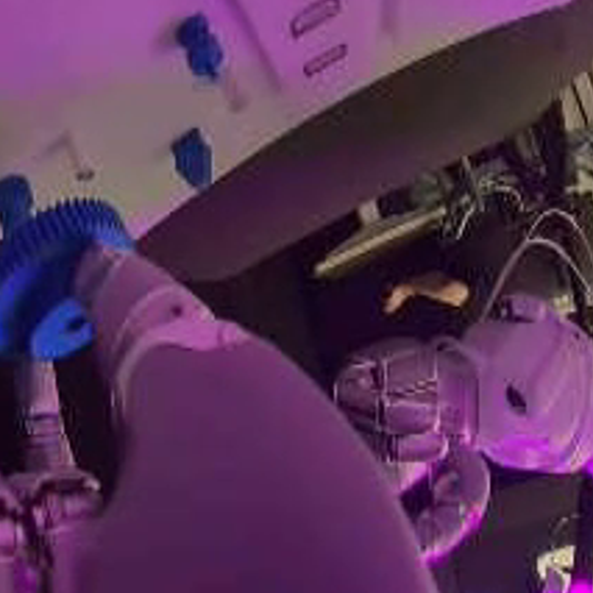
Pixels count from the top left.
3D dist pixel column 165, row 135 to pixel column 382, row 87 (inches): 6
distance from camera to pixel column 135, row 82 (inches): 6
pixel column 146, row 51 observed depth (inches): 5
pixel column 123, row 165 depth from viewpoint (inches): 8
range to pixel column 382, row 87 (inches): 11
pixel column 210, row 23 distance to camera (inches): 6
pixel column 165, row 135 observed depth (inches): 8
